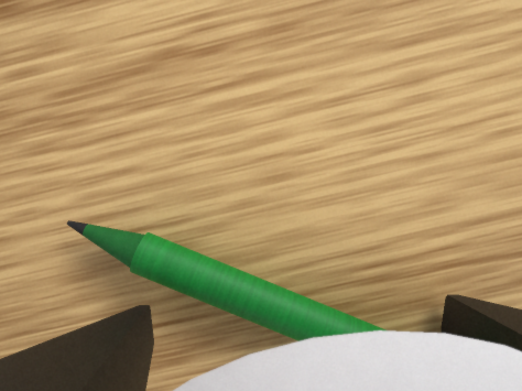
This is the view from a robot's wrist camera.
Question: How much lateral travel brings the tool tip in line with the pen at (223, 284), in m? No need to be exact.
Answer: Around 0.02 m to the left.

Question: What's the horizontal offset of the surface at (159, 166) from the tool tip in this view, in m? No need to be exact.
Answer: Estimate: 0.04 m to the left.

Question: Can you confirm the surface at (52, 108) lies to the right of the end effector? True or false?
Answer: False

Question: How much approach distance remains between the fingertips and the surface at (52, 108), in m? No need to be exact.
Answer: Approximately 0.02 m.

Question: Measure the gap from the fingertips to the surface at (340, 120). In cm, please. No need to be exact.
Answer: 5 cm away.

